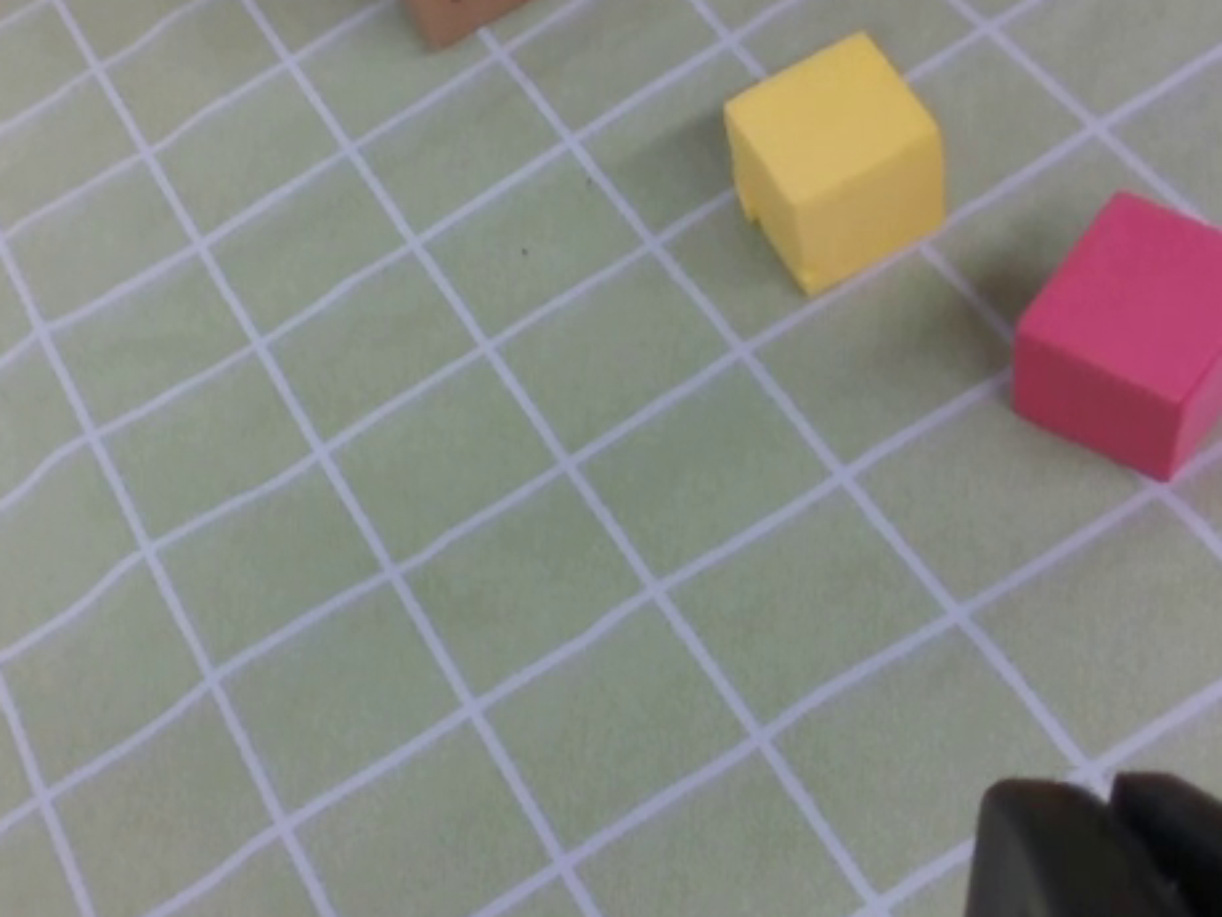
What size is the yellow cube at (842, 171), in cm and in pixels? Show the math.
True span: about 4.8 cm
Endpoints: (788, 69), (887, 256)
Apparent span = sqrt((887 - 788)^2 + (256 - 69)^2) = 212 px
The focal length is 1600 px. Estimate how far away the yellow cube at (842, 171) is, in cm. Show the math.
Depth = focal length * true span / apparent span = 1600 * 4.8 / 212 = 36.2 cm
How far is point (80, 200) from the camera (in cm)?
44.6
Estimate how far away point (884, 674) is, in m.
0.323
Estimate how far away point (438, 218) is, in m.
0.408
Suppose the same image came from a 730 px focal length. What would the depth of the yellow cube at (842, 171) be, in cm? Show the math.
Depth = focal length * true span / apparent span = 730 * 4.8 / 212 = 16.5 cm
